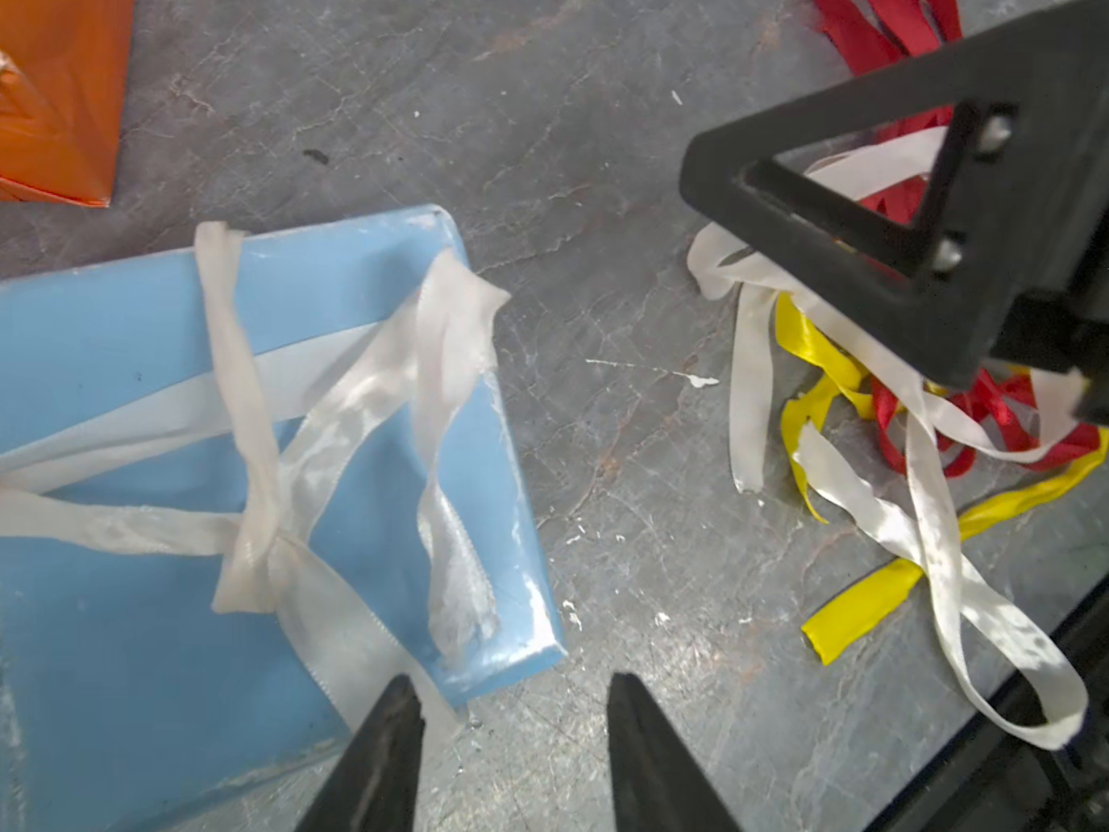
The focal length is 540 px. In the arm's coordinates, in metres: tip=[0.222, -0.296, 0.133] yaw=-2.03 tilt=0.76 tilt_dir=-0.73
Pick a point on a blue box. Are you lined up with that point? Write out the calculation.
Blue box: pixel (89, 350)
Spot straight below the gripper: (470, 648)
Error right in the picture ≈ -0.095 m
Error up in the picture ≈ 0.067 m
Picture right, in the arm's axes = (cos(yaw), sin(yaw)) = (cos(-2.03), sin(-2.03)) = (-0.443, -0.896)
Picture up, in the arm's axes = (-sin(yaw), cos(yaw)) = (0.896, -0.443)
Move = error right · picture right + error up · picture up = -0.095 · (-0.443, -0.896) + 0.067 · (0.896, -0.443) = (0.102, 0.055) m
Target = tip + move = (0.222, -0.296) + (0.102, 0.055) = (0.324, -0.241) m
Distance to move = √(0.102² + 0.055²) = 0.116 m
Lined up (within 0.02 m)? 0.116 ≥ 0.02, so no
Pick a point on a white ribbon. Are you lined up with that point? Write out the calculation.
White ribbon: pixel (259, 484)
Spot straight below the gripper: (470, 648)
Error right in the picture ≈ -0.051 m
Error up in the picture ≈ 0.036 m
Picture right, in the arm's axes = (cos(yaw), sin(yaw)) = (cos(-2.03), sin(-2.03)) = (-0.443, -0.896)
Picture up, in the arm's axes = (-sin(yaw), cos(yaw)) = (0.896, -0.443)
Move = error right · picture right + error up · picture up = -0.051 · (-0.443, -0.896) + 0.036 · (0.896, -0.443) = (0.055, 0.030) m
Target = tip + move = (0.222, -0.296) + (0.055, 0.030) = (0.277, -0.266) m
Distance to move = √(0.055² + 0.030²) = 0.063 m
Lined up (within 0.02 m)? 0.063 ≥ 0.02, so no
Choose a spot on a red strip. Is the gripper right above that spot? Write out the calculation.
Red strip: pixel (832, 8)
Spot straight below the gripper: (470, 648)
Error right in the picture ≈ 0.229 m
Error up in the picture ≈ 0.317 m
Picture right, in the arm's axes = (cos(yaw), sin(yaw)) = (cos(-2.03), sin(-2.03)) = (-0.443, -0.896)
Picture up, in the arm's axes = (-sin(yaw), cos(yaw)) = (0.896, -0.443)
Move = error right · picture right + error up · picture up = 0.229 · (-0.443, -0.896) + 0.317 · (0.896, -0.443) = (0.183, -0.346) m
Target = tip + move = (0.222, -0.296) + (0.183, -0.346) = (0.405, -0.642) m
Distance to move = √(0.183² + (-0.346)²) = 0.391 m
Lined up (within 0.02 m)? 0.391 ≥ 0.02, so no
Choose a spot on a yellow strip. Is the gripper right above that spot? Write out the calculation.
Yellow strip: pixel (856, 617)
Spot straight below the gripper: (470, 648)
Error right in the picture ≈ 0.193 m
Error up in the picture ≈ -0.009 m (as if seen from straight overhead; perspective puts the point's pixel above the landing spot)
Picture right, in the arm's axes = (cos(yaw), sin(yaw)) = (cos(-2.03), sin(-2.03)) = (-0.443, -0.896)
Picture up, in the arm's axes = (-sin(yaw), cos(yaw)) = (0.896, -0.443)
Move = error right · picture right + error up · picture up = 0.193 · (-0.443, -0.896) + (-0.009) · (0.896, -0.443) = (-0.094, -0.169) m
Target = tip + move = (0.222, -0.296) + (-0.094, -0.169) = (0.128, -0.465) m
Distance to move = √((-0.094)² + (-0.169)²) = 0.193 m
Lined up (within 0.02 m)? 0.193 ≥ 0.02, so no
